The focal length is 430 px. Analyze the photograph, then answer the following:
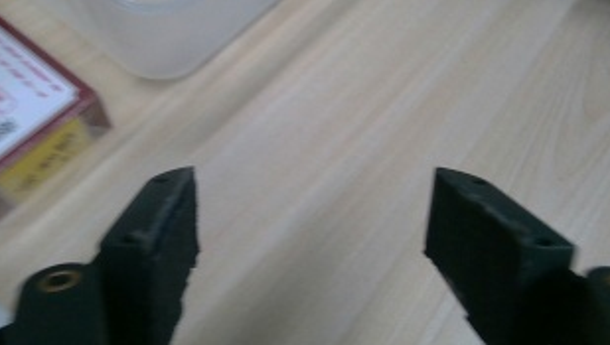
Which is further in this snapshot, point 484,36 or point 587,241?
point 484,36

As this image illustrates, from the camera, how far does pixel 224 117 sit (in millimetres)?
186

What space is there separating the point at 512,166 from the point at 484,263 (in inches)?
5.20

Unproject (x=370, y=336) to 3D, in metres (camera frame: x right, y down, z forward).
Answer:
(0.023, 0.059, 0.155)

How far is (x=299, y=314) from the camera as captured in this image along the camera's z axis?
155mm

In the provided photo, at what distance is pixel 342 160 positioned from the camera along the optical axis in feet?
0.61

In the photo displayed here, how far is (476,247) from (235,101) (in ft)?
0.43

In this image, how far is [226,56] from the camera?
202 mm

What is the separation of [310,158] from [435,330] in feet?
0.27

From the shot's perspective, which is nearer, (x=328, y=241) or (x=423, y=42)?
(x=328, y=241)

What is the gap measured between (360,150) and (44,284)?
145 millimetres

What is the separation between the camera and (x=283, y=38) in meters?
0.21

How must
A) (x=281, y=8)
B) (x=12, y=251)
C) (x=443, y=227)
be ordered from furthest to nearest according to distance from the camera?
(x=281, y=8), (x=12, y=251), (x=443, y=227)

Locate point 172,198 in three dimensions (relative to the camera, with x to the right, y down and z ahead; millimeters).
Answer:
(-25, 5, 80)

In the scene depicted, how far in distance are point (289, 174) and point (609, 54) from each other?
193 millimetres

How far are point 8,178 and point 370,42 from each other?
170mm

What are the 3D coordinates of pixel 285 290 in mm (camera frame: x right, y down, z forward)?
(-8, 44, 158)

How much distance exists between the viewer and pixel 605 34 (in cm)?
24.8

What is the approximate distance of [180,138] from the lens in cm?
17.8

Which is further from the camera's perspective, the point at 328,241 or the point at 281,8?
the point at 281,8

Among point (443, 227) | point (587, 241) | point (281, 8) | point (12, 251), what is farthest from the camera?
point (281, 8)

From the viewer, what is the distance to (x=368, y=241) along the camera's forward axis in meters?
0.17

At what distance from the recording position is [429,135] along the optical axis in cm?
19.9
